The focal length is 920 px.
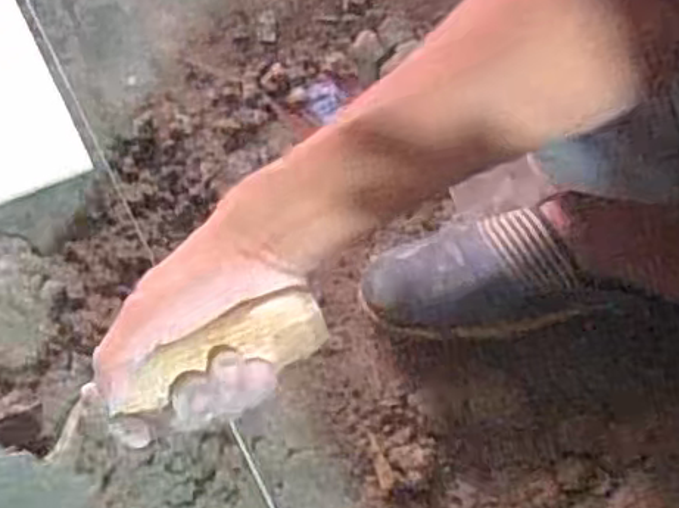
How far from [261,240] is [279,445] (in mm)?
175

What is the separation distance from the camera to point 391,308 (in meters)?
0.597

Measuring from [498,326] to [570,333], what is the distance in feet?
0.189

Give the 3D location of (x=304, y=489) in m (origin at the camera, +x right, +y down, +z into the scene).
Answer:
(-0.023, 0.144, 0.571)

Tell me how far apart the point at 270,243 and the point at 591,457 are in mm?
273

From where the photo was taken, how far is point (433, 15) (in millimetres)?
759

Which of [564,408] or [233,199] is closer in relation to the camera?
[233,199]

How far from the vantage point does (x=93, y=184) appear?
62.0 centimetres

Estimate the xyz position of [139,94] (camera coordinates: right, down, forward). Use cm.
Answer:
(-15.6, -12.4, 70.1)

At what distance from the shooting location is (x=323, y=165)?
45.0 cm

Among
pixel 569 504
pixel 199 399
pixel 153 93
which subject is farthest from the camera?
pixel 153 93

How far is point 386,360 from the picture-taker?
2.024ft

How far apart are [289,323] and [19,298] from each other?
21.5cm

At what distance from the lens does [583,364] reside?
0.630m

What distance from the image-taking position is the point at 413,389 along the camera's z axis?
0.611 meters

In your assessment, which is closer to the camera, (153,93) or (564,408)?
(564,408)

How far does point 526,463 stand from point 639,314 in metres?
0.132

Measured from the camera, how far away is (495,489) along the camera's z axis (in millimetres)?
588

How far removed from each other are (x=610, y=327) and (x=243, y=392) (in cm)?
29.4

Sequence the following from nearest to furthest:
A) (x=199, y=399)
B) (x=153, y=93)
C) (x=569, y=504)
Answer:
1. (x=199, y=399)
2. (x=569, y=504)
3. (x=153, y=93)

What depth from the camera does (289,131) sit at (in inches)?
27.75

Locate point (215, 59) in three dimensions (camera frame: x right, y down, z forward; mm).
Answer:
(-100, -157, 731)
